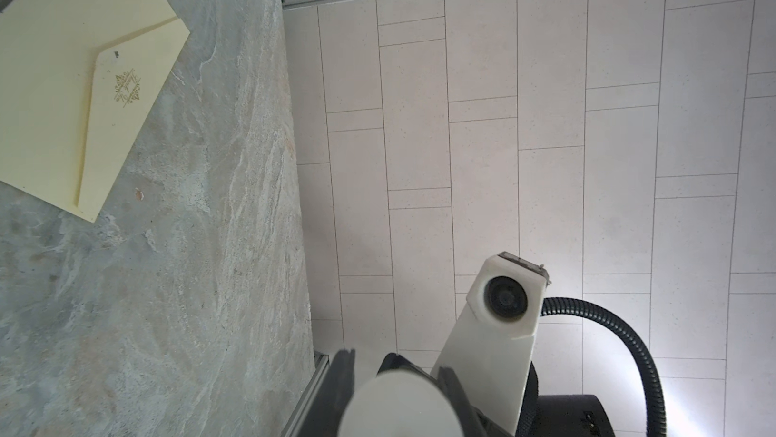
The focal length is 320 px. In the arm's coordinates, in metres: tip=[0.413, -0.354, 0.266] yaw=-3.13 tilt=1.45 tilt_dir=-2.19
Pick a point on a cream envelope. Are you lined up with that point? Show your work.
Cream envelope: pixel (32, 70)
Going straight down, the gripper lands: left of the picture
Error right in the picture ≈ 0.009 m
Error up in the picture ≈ 0.171 m
Picture right, in the arm's axes = (cos(yaw), sin(yaw)) = (cos(-3.13), sin(-3.13)) = (-1.000, -0.012)
Picture up, in the arm's axes = (-sin(yaw), cos(yaw)) = (0.012, -1.000)
Move = error right · picture right + error up · picture up = 0.009 · (-1.000, -0.012) + 0.171 · (0.012, -1.000) = (-0.007, -0.171) m
Goal = tip + move = (0.413, -0.354) + (-0.007, -0.171) = (0.406, -0.525) m
Distance to move = √((-0.007)² + (-0.171)²) = 0.171 m
Lined up (within 0.02 m)? 0.171 ≥ 0.02, so no
